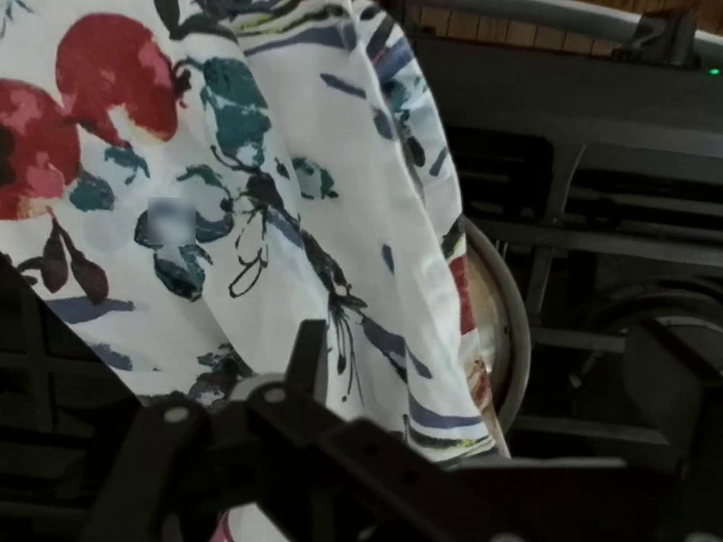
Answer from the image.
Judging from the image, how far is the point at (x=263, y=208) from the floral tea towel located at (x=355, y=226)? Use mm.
35 millimetres
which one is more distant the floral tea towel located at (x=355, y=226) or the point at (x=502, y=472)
the floral tea towel located at (x=355, y=226)
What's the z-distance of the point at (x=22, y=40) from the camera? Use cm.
21 centimetres
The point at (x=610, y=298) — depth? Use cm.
27 centimetres
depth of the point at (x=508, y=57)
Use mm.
237 millimetres
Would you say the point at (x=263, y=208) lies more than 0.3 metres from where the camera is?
no
